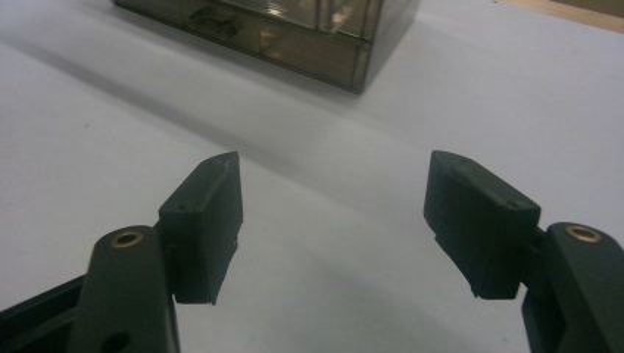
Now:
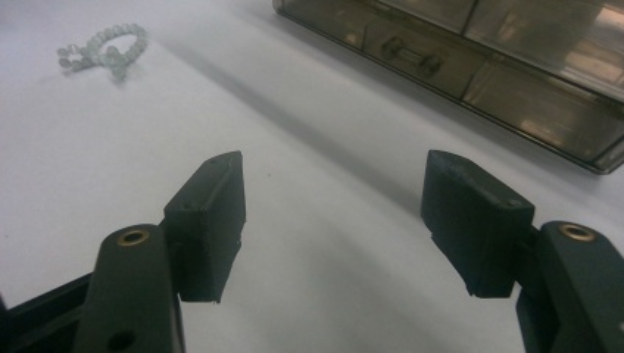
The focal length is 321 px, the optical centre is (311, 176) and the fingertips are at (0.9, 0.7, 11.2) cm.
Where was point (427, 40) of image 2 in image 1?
[226, 10]
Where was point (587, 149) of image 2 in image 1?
[344, 75]
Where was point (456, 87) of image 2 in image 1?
[253, 44]
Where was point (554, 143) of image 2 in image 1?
[325, 76]
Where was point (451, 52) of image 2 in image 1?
[244, 17]
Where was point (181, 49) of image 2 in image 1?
[20, 42]
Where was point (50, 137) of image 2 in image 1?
out of view
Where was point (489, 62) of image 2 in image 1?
[270, 21]
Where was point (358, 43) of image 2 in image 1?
[179, 20]
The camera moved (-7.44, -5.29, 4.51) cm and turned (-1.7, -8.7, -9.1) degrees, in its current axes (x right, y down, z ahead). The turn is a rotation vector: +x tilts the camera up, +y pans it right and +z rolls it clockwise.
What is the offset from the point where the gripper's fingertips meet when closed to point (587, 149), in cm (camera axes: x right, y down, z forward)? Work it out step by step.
Same point in image 1: (344, 75)
Lens distortion: small
Without the rotation = (344, 75) rotated by (1.7, 8.7, 9.1) degrees = (412, 72)
Parallax in x = 412 - 587 = -175 px
Pixels from centre = 412 - 311 = 101 px
Depth = (focal length * move right - pixels from centre * move ahead) / parallax = (321 * (-7.44) - 101 * 4.51) / (-175) = (-2388.24 - 455.51) / (-175) = -2843.75 / (-175) = 16.2 cm
Right of the camera ≈ 14.1 cm
Down from the camera ≈ -1.4 cm
From the fingertips = (right, down, depth) - fingertips = (14.1, -1.4, 16.2) - (0.9, 0.7, 11.2) = (13.2, -2.1, 5.0) cm
Would closing now pinch that exact spot? no
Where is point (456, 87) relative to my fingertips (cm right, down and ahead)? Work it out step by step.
Same point in image 1: (253, 44)
Lens distortion: small
Without the rotation = (253, 44) rotated by (1.7, 8.7, 9.1) degrees = (324, 31)
Parallax in x = 324 - 456 = -132 px
Pixels from centre = 324 - 311 = 13 px
Depth = (focal length * move right - pixels from centre * move ahead) / parallax = (321 * (-7.44) - 13 * 4.51) / (-132) = (-2388.24 - 58.63) / (-132) = -2446.87 / (-132) = 18.5 cm
Right of the camera = (x - centre x) * depth / focal length = (456 - 311) * 18.5 / 321 = 8.4 cm
Down from the camera = (y - centre y) * depth / focal length = (87 - 176) * 18.5 / 321 = -5.1 cm
From the fingertips = (right, down, depth) - fingertips = (8.4, -5.1, 18.5) - (0.9, 0.7, 11.2) = (7.5, -5.8, 7.3) cm
Would closing now pinch that exact spot? no
